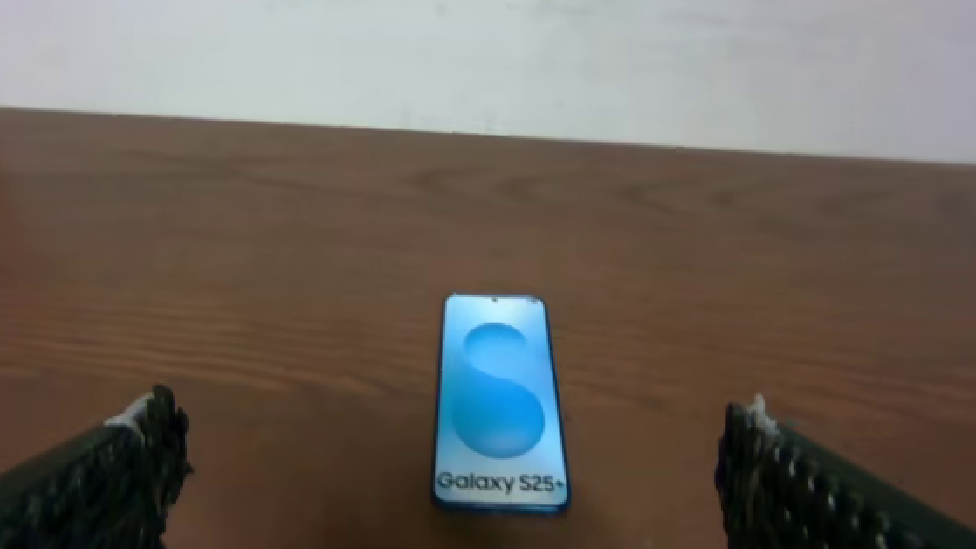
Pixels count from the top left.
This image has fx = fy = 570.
tool-frame up/down offset to the phone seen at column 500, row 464 ... 17.9 cm down
the phone lateral offset from jaws ... 2.4 cm to the right
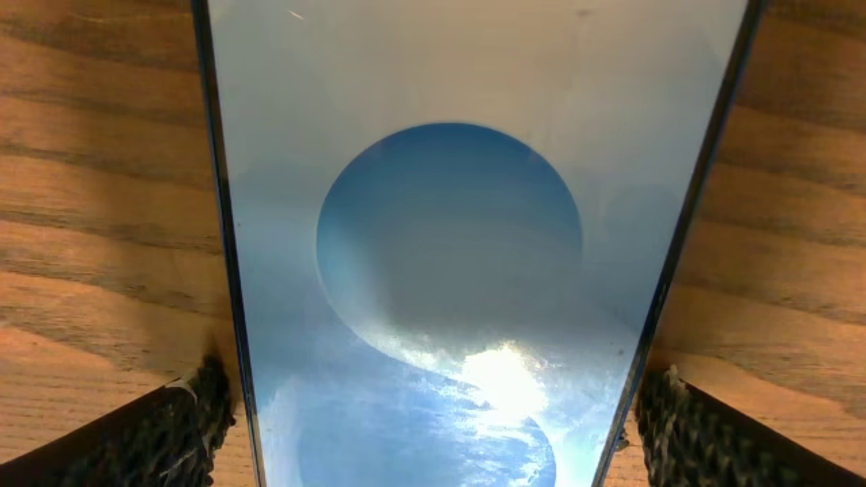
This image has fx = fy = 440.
tool-frame up/down offset to the phone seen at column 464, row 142 ... 5.6 cm up
the phone lateral offset from jaws ... 0.5 cm to the right
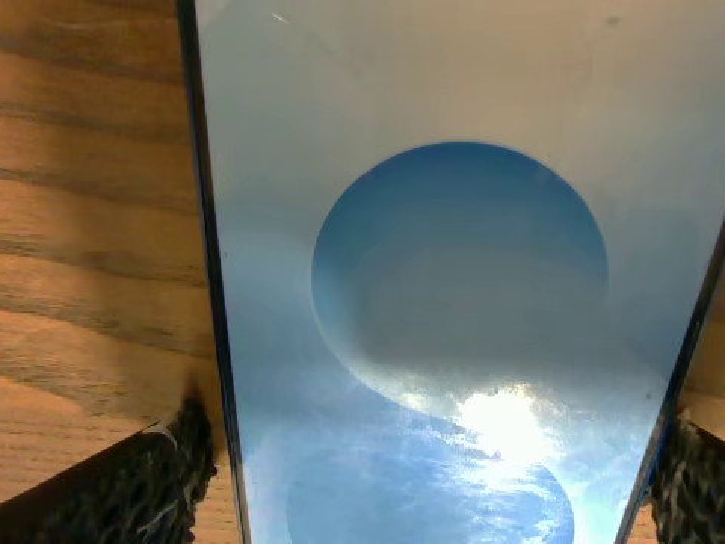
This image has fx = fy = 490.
tool-frame up/down offset to the phone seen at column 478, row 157 ... 5.7 cm up
the phone lateral offset from jaws ... 0.7 cm to the right
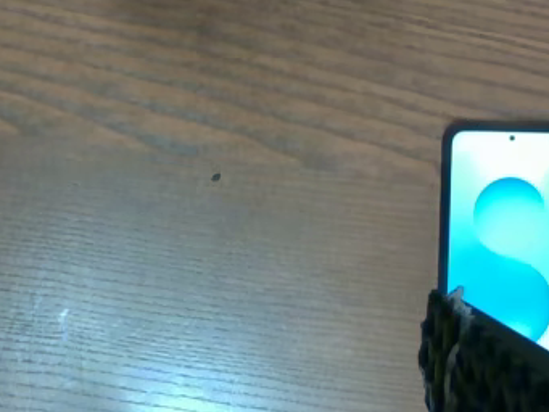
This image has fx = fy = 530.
the phone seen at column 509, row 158 lateral offset from jaws ... 17.8 cm to the right
